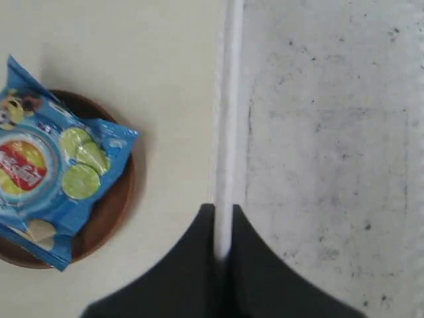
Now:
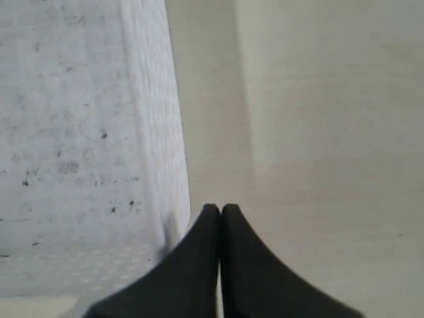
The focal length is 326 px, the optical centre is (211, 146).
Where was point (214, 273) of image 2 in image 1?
on the gripper
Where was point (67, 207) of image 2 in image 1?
out of view
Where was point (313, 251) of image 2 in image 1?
out of view
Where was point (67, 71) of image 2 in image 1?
out of view
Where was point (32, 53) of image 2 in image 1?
out of view
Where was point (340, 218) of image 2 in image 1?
out of view
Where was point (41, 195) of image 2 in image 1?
out of view
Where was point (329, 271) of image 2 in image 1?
out of view
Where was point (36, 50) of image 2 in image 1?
out of view
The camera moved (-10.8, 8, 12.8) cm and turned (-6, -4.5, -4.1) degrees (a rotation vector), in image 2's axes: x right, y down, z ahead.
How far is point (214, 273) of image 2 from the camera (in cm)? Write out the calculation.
In image 1: it moves with the camera, so can't triangulate
Estimated depth ~ 7.7 cm
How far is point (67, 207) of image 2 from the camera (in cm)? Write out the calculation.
In image 1: out of view, so can't triangulate
Estimated depth ~ 18.5 cm
